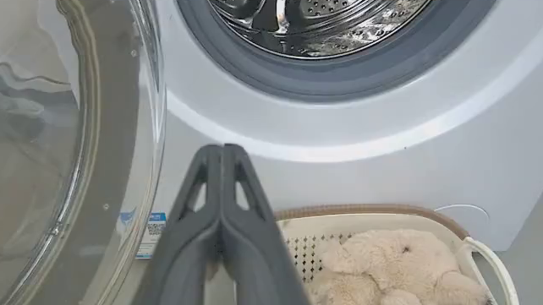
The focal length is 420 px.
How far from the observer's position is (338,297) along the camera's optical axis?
20.97 inches

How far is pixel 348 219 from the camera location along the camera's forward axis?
0.588 meters

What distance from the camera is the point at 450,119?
52.1cm

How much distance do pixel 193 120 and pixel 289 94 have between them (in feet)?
0.397

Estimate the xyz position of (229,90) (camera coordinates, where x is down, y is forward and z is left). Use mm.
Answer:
(-73, 491, 51)

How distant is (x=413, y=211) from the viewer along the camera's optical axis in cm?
59.0

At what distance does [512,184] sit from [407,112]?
19.5 centimetres

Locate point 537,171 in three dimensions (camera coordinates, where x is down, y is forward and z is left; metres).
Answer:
(0.025, 0.574, -0.348)

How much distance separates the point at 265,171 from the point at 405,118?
0.615ft

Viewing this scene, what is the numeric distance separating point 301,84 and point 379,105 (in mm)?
99

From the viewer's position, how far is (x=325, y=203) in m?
0.594

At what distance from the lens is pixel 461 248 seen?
554 millimetres

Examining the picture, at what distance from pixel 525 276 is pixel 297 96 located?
19.19 inches

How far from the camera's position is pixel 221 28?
45.0 centimetres

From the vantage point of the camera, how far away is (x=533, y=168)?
0.569 metres

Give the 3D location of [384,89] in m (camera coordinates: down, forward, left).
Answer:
(-0.074, 0.500, -0.131)

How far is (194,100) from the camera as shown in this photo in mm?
495

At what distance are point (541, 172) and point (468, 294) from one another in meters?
0.207
